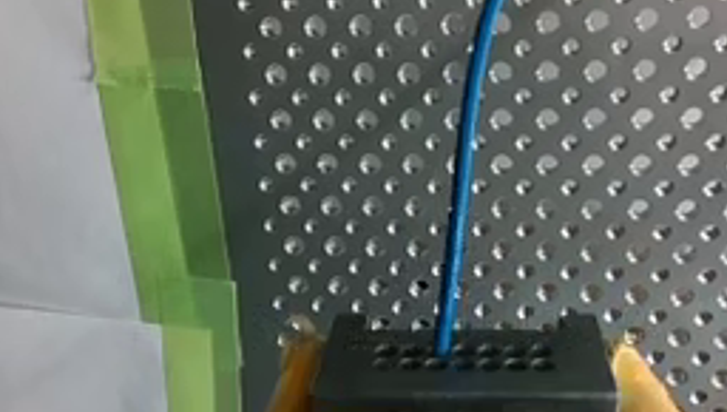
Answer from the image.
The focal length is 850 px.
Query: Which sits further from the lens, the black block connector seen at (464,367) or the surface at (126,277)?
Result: That would be the surface at (126,277).
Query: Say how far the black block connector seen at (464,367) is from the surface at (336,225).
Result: Approximately 28.5 cm.
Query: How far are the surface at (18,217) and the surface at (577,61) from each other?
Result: It's about 28.1 cm.
